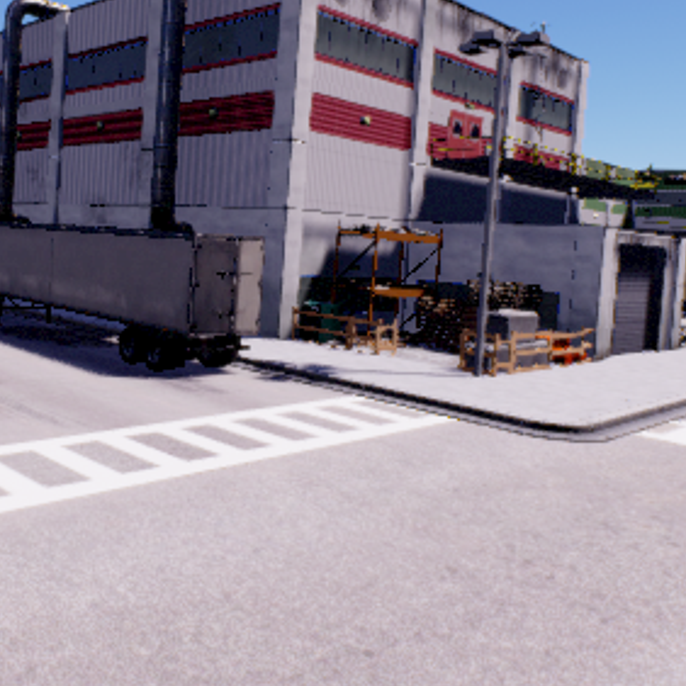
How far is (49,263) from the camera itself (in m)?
25.3

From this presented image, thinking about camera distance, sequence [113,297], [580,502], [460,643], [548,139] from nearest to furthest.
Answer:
[460,643] → [580,502] → [113,297] → [548,139]

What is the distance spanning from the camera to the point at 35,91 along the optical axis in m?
39.4

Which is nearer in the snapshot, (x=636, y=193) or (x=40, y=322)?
(x=40, y=322)

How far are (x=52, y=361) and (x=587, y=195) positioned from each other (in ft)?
126

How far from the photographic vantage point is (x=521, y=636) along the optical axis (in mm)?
8926

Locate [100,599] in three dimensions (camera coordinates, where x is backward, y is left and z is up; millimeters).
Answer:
(-8163, 2587, -2689)

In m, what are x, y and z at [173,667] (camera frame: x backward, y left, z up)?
(-7.17, 1.57, -2.90)

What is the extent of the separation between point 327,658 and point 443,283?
90.8 feet

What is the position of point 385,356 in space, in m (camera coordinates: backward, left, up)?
(-27.40, -1.20, -0.31)

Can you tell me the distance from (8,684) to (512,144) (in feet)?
128

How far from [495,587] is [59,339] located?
65.3 feet

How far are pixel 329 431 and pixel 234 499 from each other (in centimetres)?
519

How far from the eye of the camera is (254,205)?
97.9 ft

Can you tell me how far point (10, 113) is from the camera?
38.0 m

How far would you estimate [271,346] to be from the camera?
27179 mm

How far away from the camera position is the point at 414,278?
35272mm

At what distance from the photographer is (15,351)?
892 inches

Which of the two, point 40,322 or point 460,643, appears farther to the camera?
point 40,322

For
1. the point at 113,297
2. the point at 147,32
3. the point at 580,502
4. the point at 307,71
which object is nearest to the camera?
the point at 580,502

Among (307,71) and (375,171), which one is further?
(375,171)

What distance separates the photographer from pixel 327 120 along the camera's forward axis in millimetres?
30084

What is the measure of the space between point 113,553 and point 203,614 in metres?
1.73
